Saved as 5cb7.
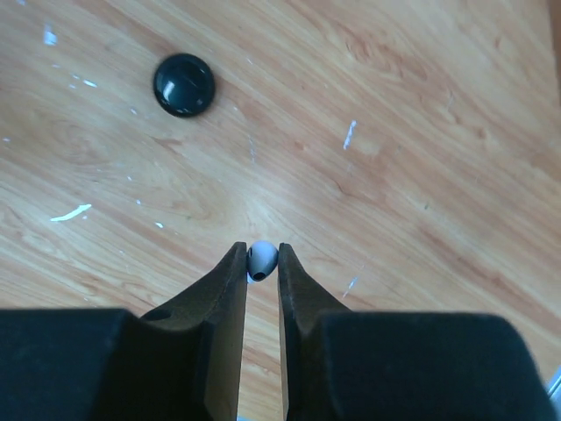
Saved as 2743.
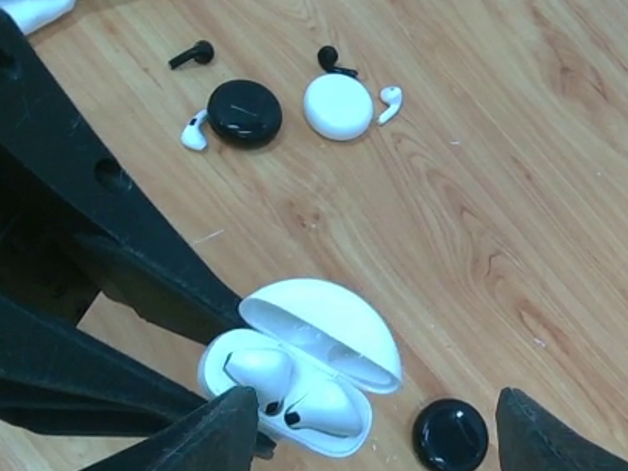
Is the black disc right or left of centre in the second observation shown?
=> right
